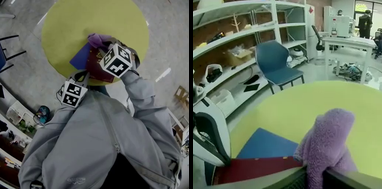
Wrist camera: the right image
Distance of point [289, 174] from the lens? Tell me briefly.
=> Depth: 75 mm.
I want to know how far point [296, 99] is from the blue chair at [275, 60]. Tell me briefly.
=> Somewhere around 1207 mm.
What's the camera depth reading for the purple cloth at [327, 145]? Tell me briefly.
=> 76 mm or so.
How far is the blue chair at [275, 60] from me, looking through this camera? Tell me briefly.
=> Looks like 1410 mm.
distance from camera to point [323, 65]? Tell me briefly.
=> 2565 mm.
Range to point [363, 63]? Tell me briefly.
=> The camera is 997 mm from point [363, 63].
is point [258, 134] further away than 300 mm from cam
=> No
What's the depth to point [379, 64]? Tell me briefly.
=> 2327 mm.
